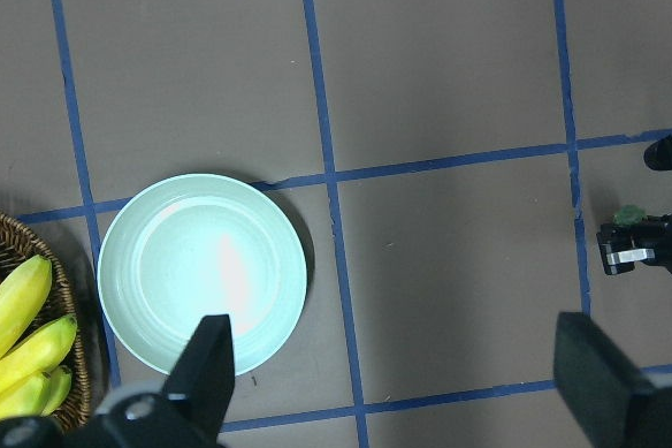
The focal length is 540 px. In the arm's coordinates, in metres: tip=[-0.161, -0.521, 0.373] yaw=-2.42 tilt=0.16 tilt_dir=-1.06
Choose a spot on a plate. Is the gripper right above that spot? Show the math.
Plate: pixel (200, 245)
Where the gripper would land: (362, 217)
Offset right in the picture ≈ -0.157 m
Offset up in the picture ≈ -0.024 m
Picture right, in the arm's axes = (cos(yaw), sin(yaw)) = (cos(-2.42), sin(-2.42)) = (-0.751, -0.661)
Picture up, in the arm's axes = (-sin(yaw), cos(yaw)) = (0.661, -0.751)
Move = offset right × picture right + offset up × picture up = -0.157 × (-0.751, -0.661) + (-0.024) × (0.661, -0.751) = (0.102, 0.122) m
Goal = tip + move = (-0.161, -0.521) + (0.102, 0.122) = (-0.059, -0.399) m
Length of the move = √(0.102² + 0.122²) = 0.159 m
Lined up (within 0.02 m)? 0.159 ≥ 0.02, so no
